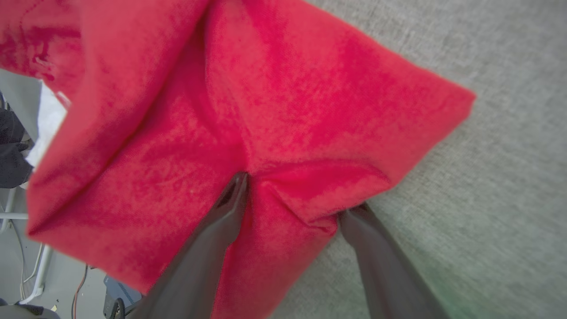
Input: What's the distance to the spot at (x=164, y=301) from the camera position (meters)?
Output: 0.053 m
